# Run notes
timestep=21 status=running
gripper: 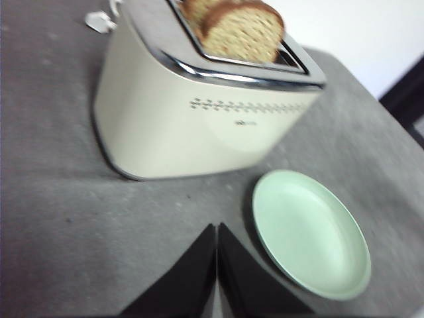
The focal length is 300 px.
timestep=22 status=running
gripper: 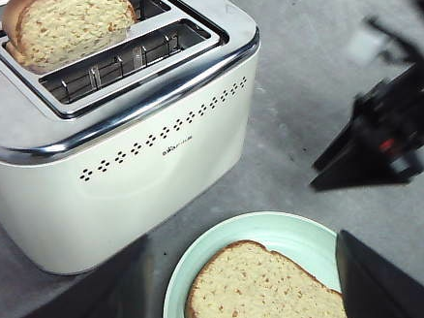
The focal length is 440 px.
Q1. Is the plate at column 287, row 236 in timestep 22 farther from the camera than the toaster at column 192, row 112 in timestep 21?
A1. yes

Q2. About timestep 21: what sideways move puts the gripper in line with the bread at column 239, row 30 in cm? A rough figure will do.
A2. 2 cm right

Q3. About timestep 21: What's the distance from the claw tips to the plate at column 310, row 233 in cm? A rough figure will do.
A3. roughly 38 cm

